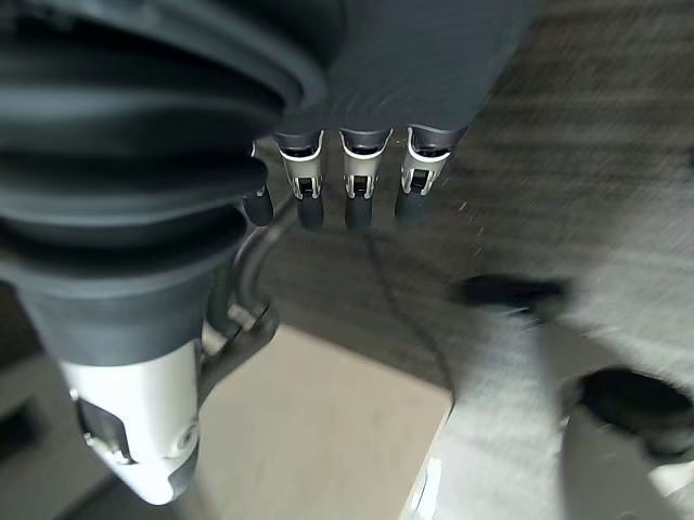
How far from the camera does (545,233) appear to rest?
586mm

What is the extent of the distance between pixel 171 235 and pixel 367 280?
81.1 cm

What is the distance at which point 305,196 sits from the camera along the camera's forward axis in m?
0.17

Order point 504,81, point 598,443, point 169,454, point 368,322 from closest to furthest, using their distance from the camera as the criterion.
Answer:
point 169,454 → point 598,443 → point 504,81 → point 368,322

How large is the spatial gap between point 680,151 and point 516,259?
0.26 metres

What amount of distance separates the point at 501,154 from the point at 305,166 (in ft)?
1.75

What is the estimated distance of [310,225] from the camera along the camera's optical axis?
201 mm

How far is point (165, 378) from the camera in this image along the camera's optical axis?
0.08 m

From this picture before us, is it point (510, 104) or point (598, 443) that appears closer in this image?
point (598, 443)

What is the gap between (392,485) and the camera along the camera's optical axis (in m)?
0.63

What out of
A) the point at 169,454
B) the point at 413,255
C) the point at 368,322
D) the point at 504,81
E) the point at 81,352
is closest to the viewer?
the point at 81,352

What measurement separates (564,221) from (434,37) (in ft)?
2.02

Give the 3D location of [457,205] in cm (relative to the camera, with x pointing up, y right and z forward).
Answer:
(13.9, 24.2, 64.9)

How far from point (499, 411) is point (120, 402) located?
2.969ft

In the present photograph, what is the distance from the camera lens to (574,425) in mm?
316

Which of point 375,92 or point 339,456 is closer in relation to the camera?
point 375,92

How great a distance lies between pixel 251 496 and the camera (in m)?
0.63

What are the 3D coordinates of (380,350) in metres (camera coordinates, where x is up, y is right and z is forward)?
(-0.200, 0.138, 0.940)

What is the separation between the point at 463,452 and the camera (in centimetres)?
94.4

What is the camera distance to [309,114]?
8.5 cm

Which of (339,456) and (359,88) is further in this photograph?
(339,456)

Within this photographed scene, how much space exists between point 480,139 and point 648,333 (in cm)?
42.7

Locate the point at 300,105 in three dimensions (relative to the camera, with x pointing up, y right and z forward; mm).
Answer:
(37, -6, 73)
